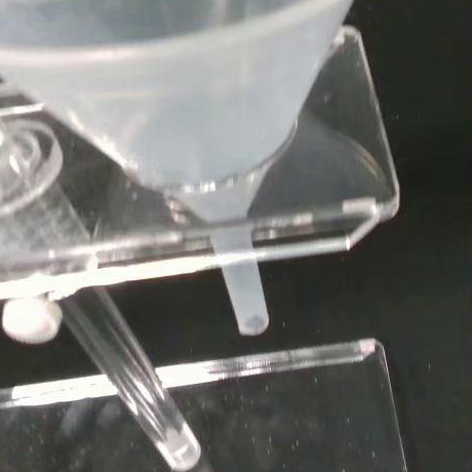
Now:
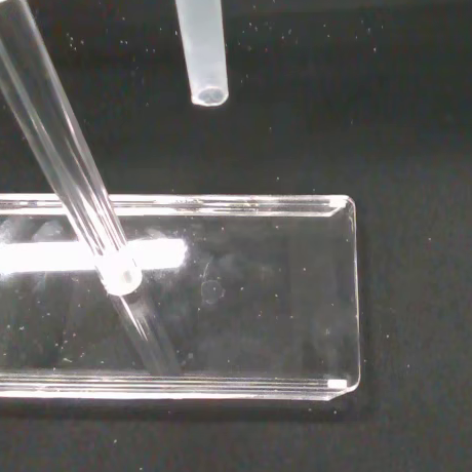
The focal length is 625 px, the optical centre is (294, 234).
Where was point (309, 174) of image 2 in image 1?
[337, 321]
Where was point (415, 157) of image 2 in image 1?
[431, 290]
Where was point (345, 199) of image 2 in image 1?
[373, 343]
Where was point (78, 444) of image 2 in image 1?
out of view
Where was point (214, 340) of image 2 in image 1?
out of view
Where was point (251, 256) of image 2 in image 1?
[297, 412]
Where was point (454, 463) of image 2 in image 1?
out of view
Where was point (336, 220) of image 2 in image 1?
[368, 364]
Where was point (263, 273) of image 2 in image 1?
[310, 429]
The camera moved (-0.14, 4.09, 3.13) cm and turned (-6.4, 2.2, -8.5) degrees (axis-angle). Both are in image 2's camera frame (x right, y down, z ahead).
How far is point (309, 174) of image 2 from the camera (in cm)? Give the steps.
Same point in image 1: (337, 321)
Lens distortion: small
Corrected for the turn = (337, 321) rotated by (6.4, -2.2, 8.5) degrees = (305, 254)
Parallax in y = 254 - 174 = 80 px
Pixels from centre = 254 - 234 = 20 px
Depth = (focal length · move down - pixels from centre · move ahead) / parallax = (625 · 4.09 - 20 · 3.13) / 80 = (2556.25 - 62.6) / 80 = 2493.65 / 80 = 31.2 cm
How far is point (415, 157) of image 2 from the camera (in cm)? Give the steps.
Same point in image 1: (431, 290)
Lens distortion: small
Corrected for the turn = (431, 290) rotated by (6.4, -2.2, 8.5) degrees = (401, 238)
Parallax in y = 238 - 157 = 81 px
Pixels from centre = 238 - 234 = 4 px
Depth = (focal length · move down - pixels from centre · move ahead) / parallax = (625 · 4.09 - 4 · 3.13) / 81 = (2556.25 - 12.52) / 81 = 2543.73 / 81 = 31.4 cm
